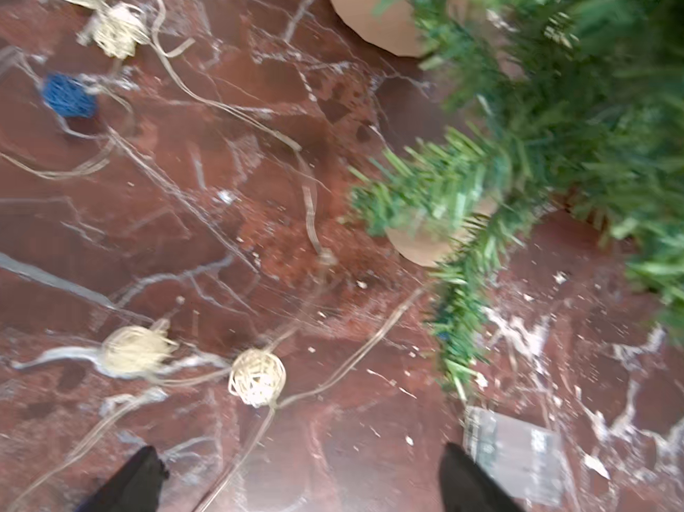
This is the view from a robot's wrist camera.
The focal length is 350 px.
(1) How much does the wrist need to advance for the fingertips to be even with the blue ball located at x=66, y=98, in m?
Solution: 0.181 meters
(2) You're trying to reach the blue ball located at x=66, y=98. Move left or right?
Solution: Left
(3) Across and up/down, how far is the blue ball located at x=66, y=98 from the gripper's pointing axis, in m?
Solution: Left by 0.146 meters / up by 0.076 meters
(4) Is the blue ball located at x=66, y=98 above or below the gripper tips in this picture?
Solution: Above
